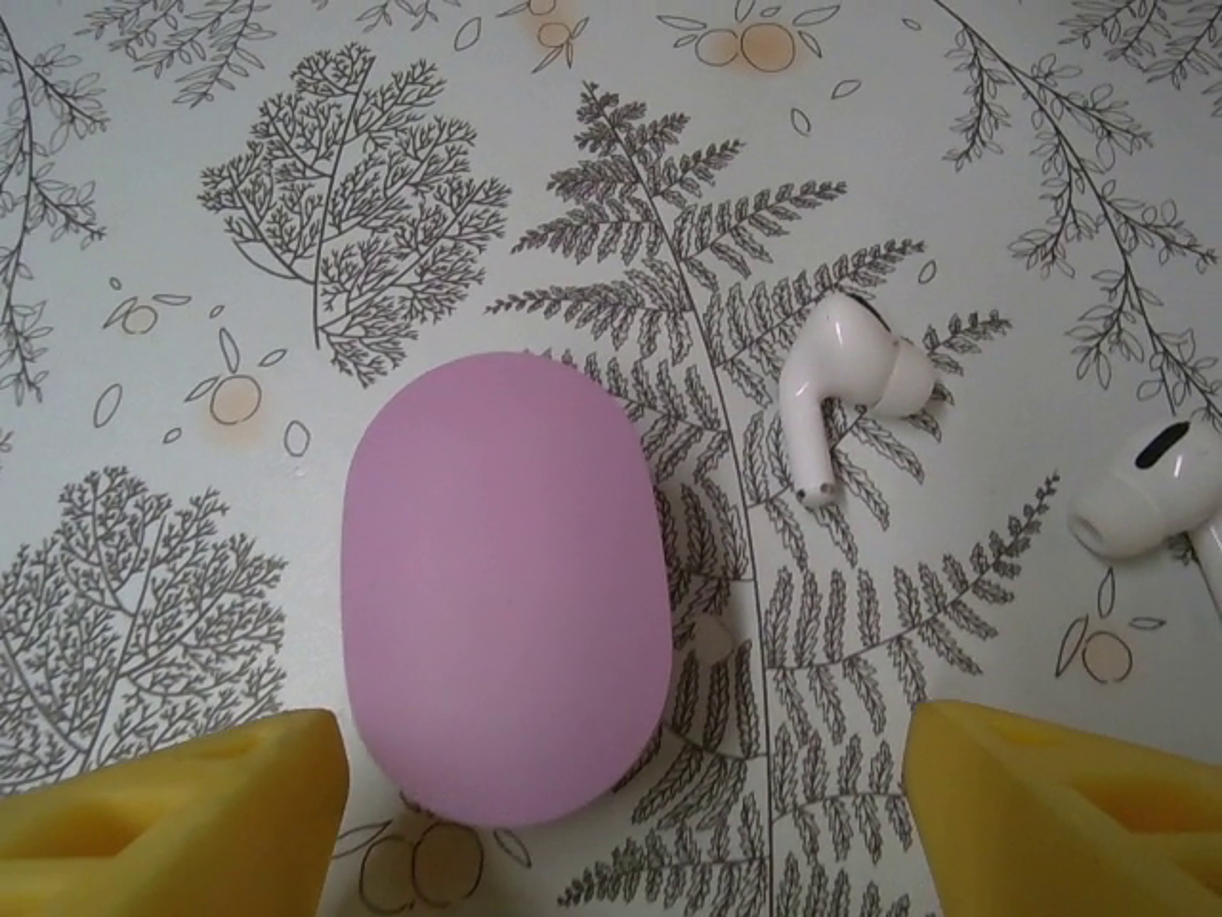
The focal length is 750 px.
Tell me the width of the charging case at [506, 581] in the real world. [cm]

roughly 4.2 cm

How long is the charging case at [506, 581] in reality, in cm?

I'd put the charging case at [506, 581] at 6.1 cm.

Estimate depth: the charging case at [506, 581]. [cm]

The charging case at [506, 581] sits about 9.2 cm away.

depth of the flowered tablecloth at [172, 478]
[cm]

Depth: 12.3 cm.

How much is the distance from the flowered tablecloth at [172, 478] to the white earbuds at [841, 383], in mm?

approx 110 mm

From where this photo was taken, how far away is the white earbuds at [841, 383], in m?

The camera is 0.116 m from the white earbuds at [841, 383].

